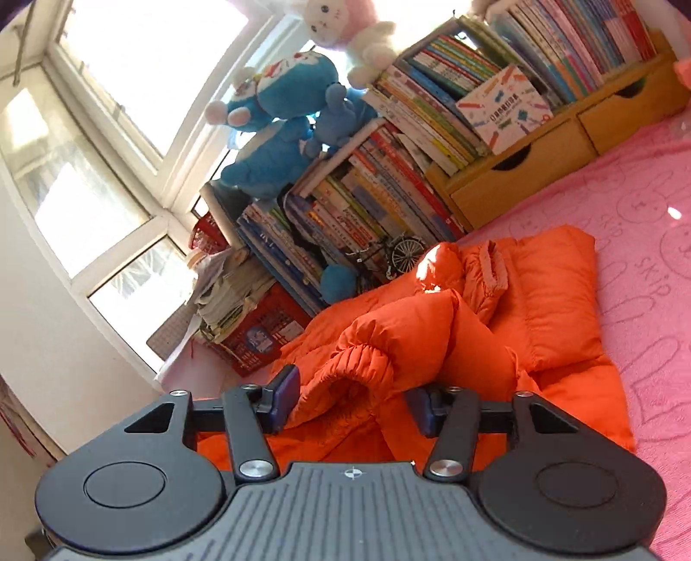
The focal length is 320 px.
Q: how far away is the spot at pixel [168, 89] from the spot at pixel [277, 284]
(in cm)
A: I'd say 69.8 cm.
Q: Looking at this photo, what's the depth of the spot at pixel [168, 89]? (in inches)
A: Roughly 27.2 in from the viewpoint.
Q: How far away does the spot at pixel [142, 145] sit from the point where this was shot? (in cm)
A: Its depth is about 83.4 cm.
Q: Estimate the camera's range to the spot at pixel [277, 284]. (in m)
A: The camera is 0.670 m from the spot at pixel [277, 284].
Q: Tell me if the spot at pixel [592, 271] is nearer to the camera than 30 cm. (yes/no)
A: Yes.
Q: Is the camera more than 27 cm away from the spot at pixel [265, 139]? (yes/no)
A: Yes.
